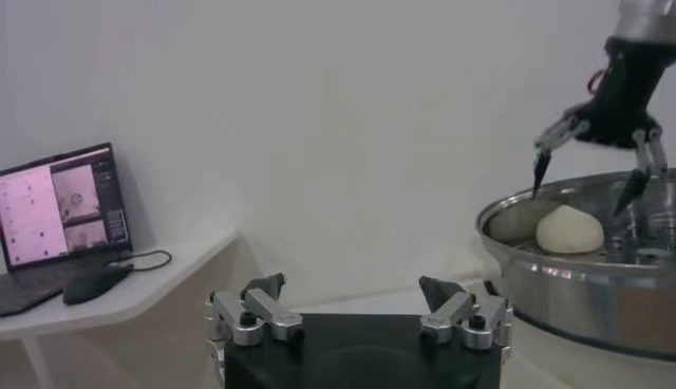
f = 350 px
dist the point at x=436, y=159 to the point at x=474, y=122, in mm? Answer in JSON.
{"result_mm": 100}

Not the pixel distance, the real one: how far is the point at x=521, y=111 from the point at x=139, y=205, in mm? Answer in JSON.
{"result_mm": 865}

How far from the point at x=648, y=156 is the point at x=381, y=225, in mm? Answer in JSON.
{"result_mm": 459}

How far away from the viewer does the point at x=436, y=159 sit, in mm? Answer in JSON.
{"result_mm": 698}

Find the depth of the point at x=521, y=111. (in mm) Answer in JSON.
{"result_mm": 655}

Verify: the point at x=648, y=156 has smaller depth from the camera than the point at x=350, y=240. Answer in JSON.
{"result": true}

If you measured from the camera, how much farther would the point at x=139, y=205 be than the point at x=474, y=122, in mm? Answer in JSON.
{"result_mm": 159}

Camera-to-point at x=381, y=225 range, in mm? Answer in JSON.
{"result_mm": 740}

